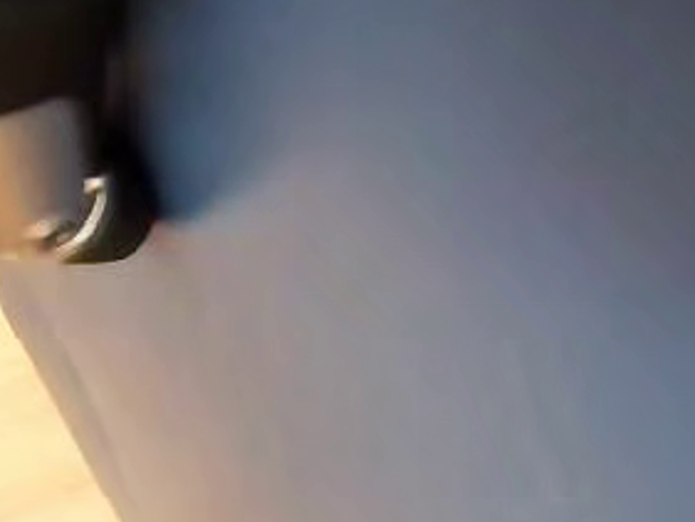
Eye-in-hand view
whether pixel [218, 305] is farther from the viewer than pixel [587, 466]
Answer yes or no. Yes
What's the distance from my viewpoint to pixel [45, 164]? 93 millimeters
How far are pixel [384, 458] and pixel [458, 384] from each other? 23 millimeters
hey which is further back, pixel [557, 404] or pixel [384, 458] Pixel [384, 458]
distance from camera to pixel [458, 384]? 78 millimeters
